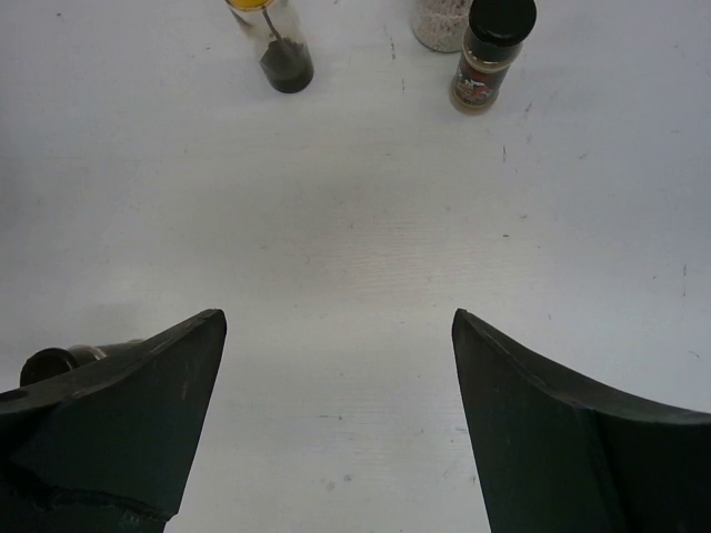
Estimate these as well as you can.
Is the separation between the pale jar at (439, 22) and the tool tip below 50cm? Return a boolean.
true
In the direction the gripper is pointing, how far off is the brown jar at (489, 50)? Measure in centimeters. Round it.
approximately 21cm
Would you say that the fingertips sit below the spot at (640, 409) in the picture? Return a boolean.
false
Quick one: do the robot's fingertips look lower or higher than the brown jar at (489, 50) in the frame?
lower
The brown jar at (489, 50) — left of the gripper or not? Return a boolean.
false
